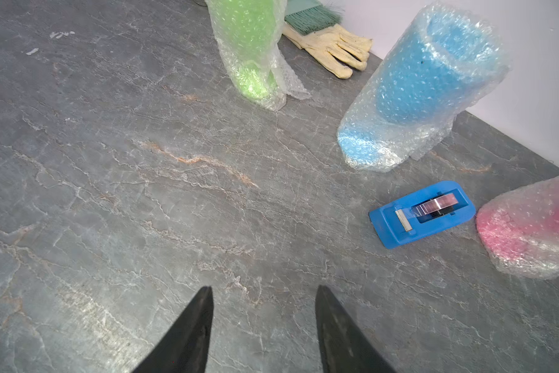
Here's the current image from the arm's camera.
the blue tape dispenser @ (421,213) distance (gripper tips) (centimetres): 26.9
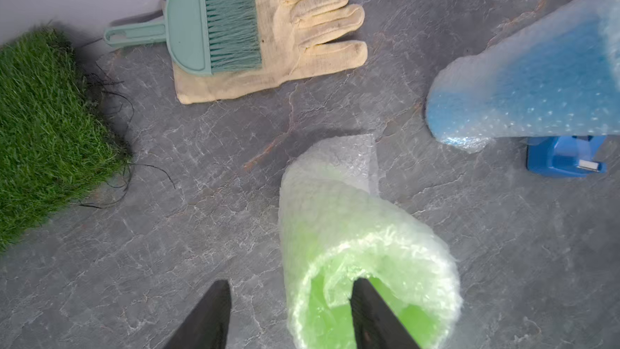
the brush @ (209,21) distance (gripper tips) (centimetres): 30.6
